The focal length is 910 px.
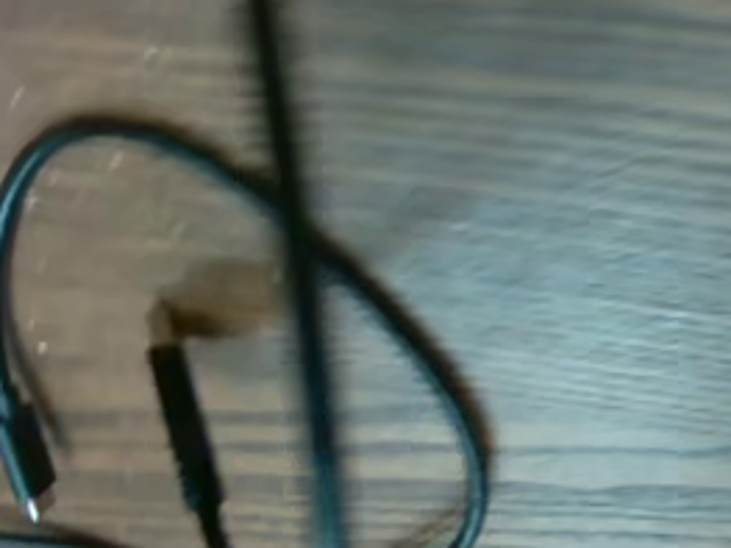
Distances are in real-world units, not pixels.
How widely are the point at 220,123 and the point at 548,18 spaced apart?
6.7 cm

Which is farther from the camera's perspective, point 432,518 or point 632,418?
point 432,518

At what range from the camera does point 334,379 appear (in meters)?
0.208

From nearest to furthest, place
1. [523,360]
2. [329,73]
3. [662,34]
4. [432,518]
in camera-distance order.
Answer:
[662,34]
[329,73]
[523,360]
[432,518]

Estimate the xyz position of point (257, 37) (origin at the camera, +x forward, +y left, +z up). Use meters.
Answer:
(0.168, 0.019, 0.042)

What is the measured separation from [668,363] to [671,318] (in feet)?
0.037

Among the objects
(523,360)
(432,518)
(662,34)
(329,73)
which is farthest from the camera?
(432,518)

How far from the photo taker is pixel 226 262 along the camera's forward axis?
0.651 ft

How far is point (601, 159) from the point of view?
0.161 m

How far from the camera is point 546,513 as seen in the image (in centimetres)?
21.3

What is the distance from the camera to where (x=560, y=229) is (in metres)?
0.171

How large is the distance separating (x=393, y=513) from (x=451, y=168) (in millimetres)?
99

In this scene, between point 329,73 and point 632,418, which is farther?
point 632,418

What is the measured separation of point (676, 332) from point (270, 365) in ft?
0.301

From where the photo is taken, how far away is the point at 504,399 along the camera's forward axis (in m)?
0.197

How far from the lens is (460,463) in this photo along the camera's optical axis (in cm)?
21.2

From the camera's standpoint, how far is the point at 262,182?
0.185 metres

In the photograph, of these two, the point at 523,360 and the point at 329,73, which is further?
the point at 523,360

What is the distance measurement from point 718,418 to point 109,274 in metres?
0.137

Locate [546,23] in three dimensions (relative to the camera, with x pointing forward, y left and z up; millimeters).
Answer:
(151, -31, 42)

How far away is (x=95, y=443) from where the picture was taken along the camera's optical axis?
0.800 ft

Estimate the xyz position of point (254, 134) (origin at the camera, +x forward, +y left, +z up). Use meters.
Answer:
(0.179, 0.020, 0.026)

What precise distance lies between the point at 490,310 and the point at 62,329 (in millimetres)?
104
